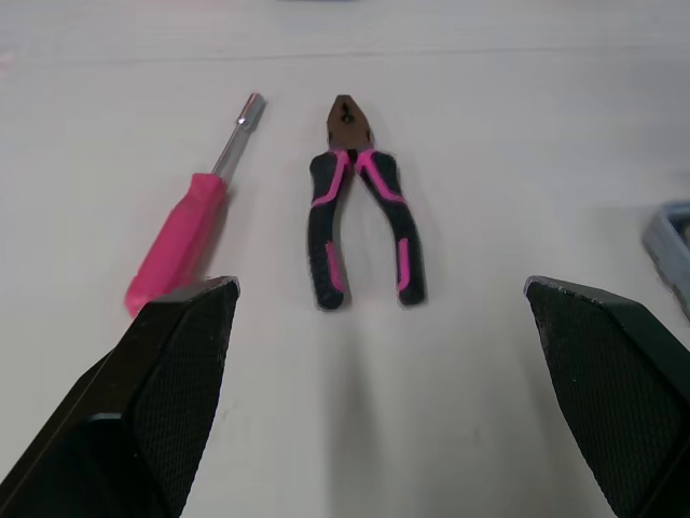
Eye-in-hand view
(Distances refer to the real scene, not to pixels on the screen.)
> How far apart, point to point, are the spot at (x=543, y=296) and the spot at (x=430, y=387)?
96 mm.
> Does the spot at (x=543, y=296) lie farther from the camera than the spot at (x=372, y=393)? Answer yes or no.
No.
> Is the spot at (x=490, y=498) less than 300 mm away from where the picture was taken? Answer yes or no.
Yes.
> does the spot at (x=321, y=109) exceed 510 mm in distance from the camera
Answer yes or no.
No.
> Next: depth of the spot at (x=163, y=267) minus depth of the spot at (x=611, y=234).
-41 mm.
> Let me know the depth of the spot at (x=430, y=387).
179 mm.
